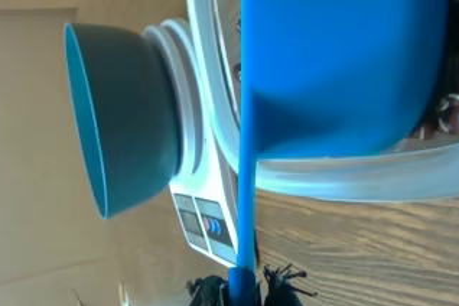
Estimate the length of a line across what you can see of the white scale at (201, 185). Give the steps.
Actual size ≈ 21.7 cm
Edges: (174, 20), (215, 260)
Size in pixels = √((215 − 174)² + (260 − 20)²) = 243 px
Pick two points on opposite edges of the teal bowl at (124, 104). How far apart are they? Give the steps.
Actual size ≈ 13.9 cm
Edges: (108, 27), (143, 201)
Size in pixels = √((143 − 108)² + (201 − 27)²) = 177 px
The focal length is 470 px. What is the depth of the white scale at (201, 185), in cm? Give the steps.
Distance = focal length × actual size / size in pixels = 470 × 21.7 / 243 = 42.0 cm
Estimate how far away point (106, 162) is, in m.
0.328
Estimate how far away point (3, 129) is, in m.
1.088
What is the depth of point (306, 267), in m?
0.307
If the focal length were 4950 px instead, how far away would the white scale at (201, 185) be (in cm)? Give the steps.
Distance = focal length × actual size / size in pixels = 4950 × 21.7 / 243 = 442.0 cm
